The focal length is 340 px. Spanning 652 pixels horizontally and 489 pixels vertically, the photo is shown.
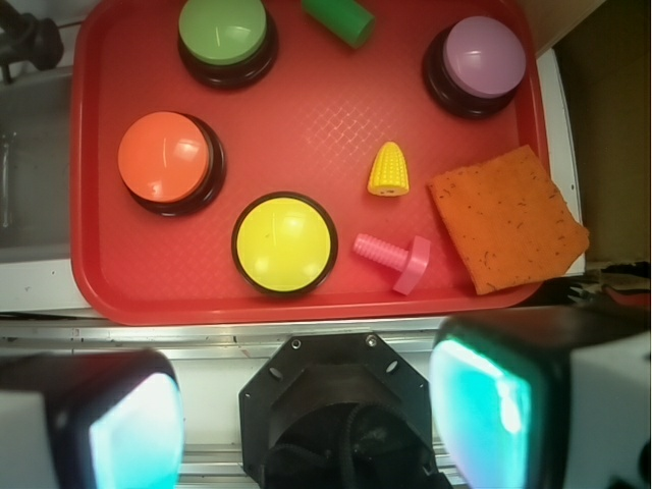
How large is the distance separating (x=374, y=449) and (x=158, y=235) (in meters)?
0.23

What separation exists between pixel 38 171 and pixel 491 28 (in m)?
0.41

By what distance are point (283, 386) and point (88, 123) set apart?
0.899 ft

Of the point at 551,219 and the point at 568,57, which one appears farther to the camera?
the point at 568,57

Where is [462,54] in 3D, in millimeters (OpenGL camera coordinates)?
(122, 156, -259)

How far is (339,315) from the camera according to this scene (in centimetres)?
27.4

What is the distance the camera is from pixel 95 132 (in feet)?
0.92

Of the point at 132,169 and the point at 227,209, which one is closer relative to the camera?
the point at 132,169

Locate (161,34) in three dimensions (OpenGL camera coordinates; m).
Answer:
(-0.132, 0.191, -0.284)

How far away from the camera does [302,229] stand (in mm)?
249

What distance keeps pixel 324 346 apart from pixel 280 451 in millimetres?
87

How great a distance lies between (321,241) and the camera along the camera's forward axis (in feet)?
0.83

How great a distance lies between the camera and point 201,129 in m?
0.26

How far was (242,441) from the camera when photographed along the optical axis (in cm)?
26.2

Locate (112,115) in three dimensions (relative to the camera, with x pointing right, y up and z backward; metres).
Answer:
(-0.171, 0.116, -0.281)

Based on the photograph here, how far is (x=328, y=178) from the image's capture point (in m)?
0.28

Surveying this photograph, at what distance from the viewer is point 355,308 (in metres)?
0.27

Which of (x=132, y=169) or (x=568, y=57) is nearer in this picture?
(x=132, y=169)

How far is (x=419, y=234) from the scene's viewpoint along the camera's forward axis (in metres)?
0.28

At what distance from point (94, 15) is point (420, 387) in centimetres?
42.7

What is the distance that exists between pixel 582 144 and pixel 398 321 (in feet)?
0.79
